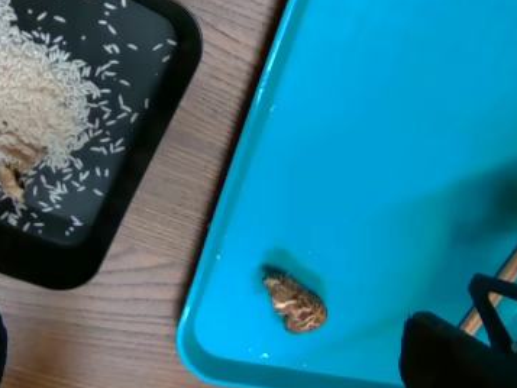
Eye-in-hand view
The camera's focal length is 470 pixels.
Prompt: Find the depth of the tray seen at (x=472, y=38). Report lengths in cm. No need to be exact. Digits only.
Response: 32

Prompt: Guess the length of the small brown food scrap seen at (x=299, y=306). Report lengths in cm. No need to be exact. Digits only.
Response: 5

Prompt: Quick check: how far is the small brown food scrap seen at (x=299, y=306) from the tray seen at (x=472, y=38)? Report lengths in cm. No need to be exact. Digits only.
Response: 22

